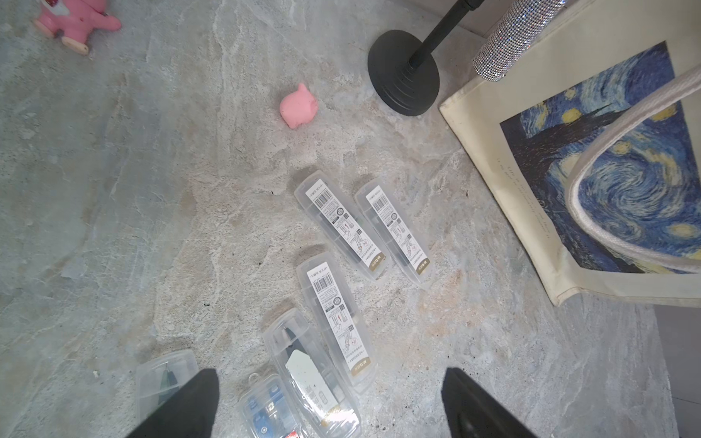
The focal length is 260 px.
The offset in depth of the surface at [400, 264] relative to the table near [92, 227] is 114 mm.
The estimated distance from the surface at [207, 349] to the table near [92, 227] is 135 mm.
The distance separating the surface at [439, 249] and the surface at [51, 235] is roughly 390 mm.
The distance from the camera to the surface at [485, 398] is 76 mm.
A straight line from the surface at [112, 361] to the surface at [400, 264] would be 282 mm long.
